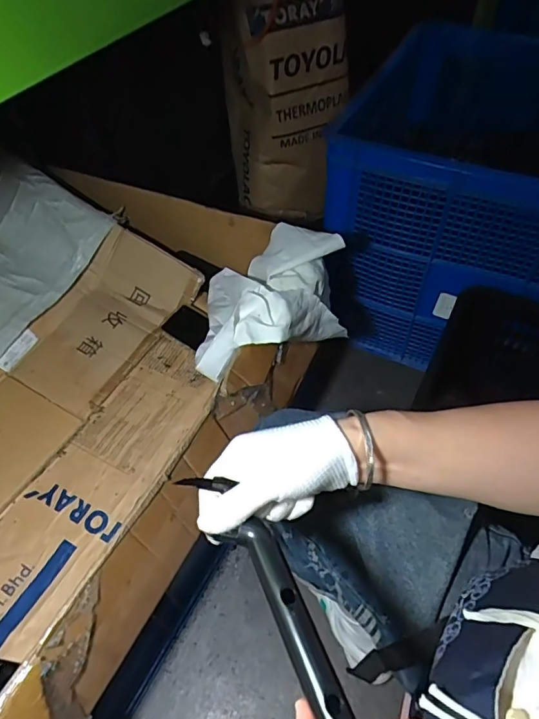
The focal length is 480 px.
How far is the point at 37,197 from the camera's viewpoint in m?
0.88

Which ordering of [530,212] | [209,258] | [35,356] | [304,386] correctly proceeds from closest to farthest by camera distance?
[530,212] < [35,356] < [209,258] < [304,386]

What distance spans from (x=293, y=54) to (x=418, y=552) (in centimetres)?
95.8

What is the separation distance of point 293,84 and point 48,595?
1006 mm

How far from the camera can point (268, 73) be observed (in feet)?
3.24

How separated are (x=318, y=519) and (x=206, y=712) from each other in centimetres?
46.7

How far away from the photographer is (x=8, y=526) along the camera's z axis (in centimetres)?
68.4

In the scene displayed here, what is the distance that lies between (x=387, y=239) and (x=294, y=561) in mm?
598

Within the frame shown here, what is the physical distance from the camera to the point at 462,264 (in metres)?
0.87

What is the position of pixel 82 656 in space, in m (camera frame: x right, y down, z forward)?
(-0.200, 0.317, 0.518)

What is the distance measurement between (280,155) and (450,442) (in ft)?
3.00

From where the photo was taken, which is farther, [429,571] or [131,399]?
[131,399]

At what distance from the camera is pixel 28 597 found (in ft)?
2.06

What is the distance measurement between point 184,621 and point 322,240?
66.1 cm

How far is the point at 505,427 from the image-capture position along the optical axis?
1.177 feet

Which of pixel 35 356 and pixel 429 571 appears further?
pixel 35 356

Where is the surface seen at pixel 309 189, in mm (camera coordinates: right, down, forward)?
(94, -397, 1131)

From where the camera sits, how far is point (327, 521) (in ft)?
1.62

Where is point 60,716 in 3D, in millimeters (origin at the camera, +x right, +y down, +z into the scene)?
(-216, 368, 501)

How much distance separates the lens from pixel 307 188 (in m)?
1.13

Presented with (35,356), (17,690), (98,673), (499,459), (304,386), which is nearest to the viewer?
(499,459)

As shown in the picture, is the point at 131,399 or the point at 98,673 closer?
the point at 98,673

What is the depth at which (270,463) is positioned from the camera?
14.41 inches
